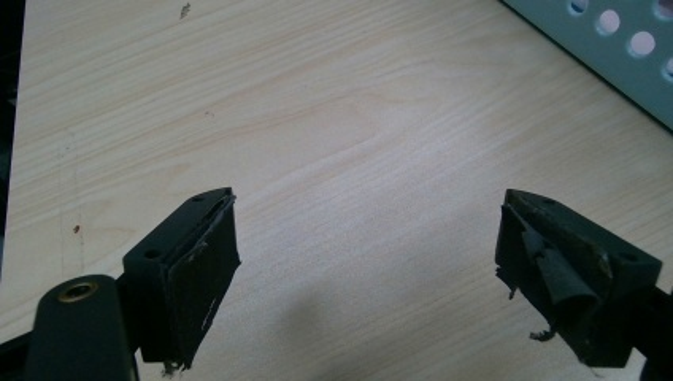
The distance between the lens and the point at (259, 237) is 13.9 centimeters.
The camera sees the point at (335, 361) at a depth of 11.4 centimeters.
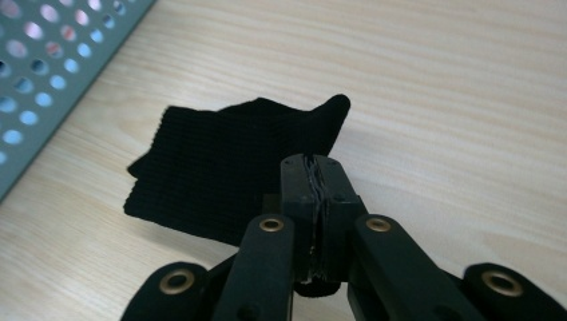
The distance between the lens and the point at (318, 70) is 21.2 centimeters.
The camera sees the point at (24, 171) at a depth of 19.9 centimeters.
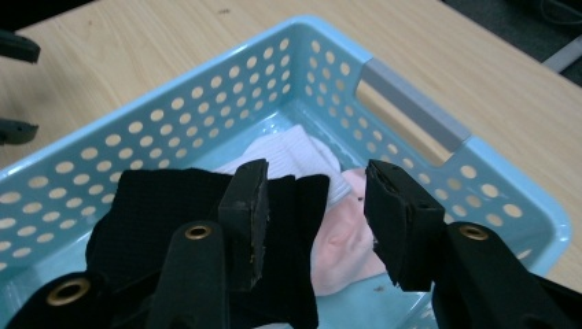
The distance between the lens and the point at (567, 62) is 112.3 centimeters.
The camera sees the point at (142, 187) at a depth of 19.2 centimeters.
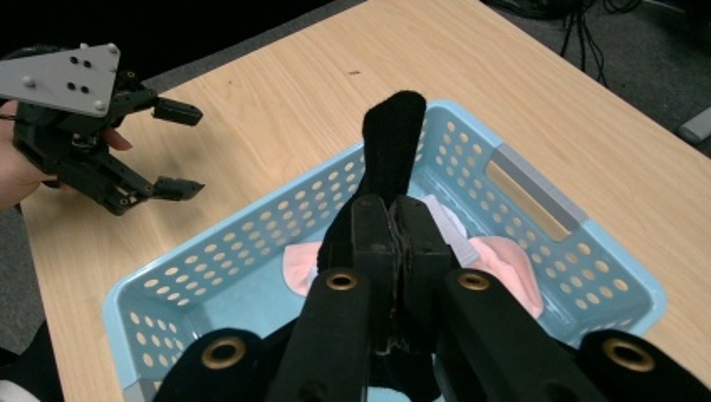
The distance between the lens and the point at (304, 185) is 27.3 centimeters.
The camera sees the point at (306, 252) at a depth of 31.5 centimeters.
